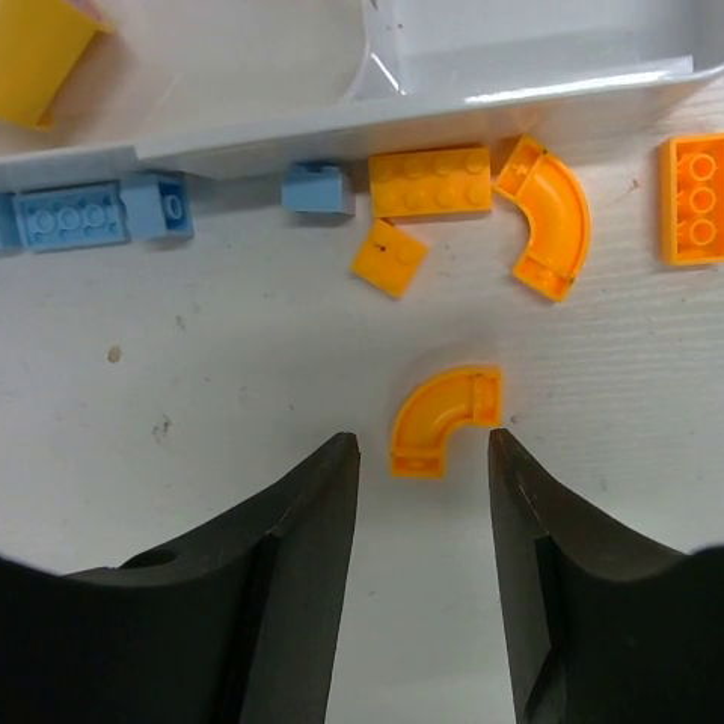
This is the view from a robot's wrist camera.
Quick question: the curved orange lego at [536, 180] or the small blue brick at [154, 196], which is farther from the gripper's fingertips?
The small blue brick.

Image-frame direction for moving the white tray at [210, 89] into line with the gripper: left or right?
Right.

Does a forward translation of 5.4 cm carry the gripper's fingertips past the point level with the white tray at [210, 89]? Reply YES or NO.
NO.

